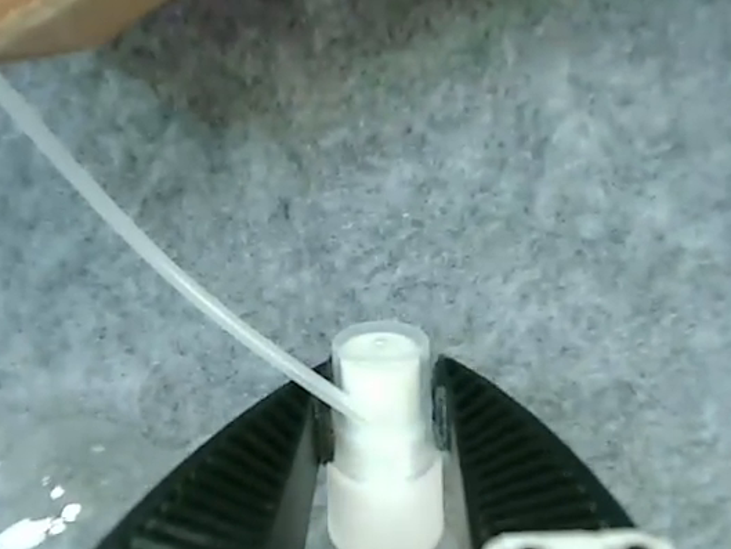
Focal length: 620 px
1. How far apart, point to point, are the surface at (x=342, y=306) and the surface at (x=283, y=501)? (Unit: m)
I get 0.043 m.
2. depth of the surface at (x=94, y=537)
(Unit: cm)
Roughly 15.2 cm from the viewpoint.
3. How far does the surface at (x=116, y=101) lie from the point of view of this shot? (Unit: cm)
Roughly 11.0 cm.
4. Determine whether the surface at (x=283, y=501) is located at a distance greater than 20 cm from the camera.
No.
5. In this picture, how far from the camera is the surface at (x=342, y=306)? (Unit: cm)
Its depth is about 12.5 cm.
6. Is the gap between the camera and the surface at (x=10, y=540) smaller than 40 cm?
Yes.
